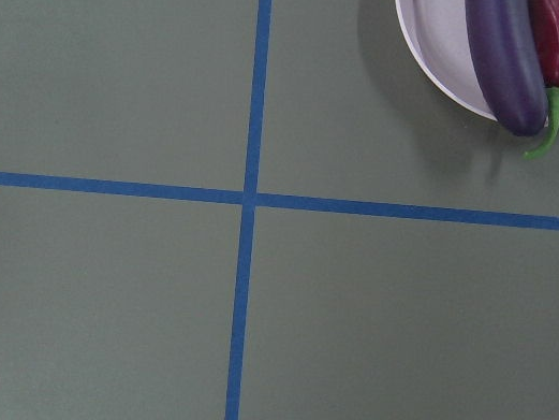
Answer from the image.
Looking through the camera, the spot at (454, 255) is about 37.5 centimeters away.
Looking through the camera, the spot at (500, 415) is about 37.4 centimeters away.
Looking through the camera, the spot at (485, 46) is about 32.7 centimeters away.
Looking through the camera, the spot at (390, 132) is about 37.7 centimeters away.
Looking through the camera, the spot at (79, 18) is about 38.4 centimeters away.
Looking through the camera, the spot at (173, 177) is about 38.2 centimeters away.
